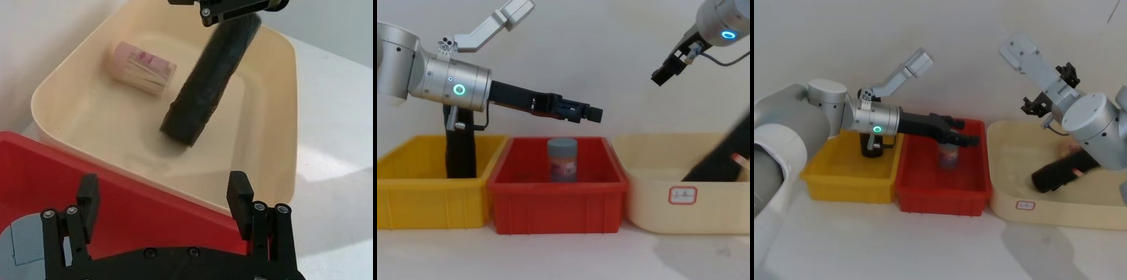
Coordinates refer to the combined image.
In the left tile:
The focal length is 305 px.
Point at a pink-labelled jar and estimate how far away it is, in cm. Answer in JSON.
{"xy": [137, 65], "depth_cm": 40.3}
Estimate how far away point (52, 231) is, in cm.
13.3
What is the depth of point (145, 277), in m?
0.101
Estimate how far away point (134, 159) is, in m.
0.353
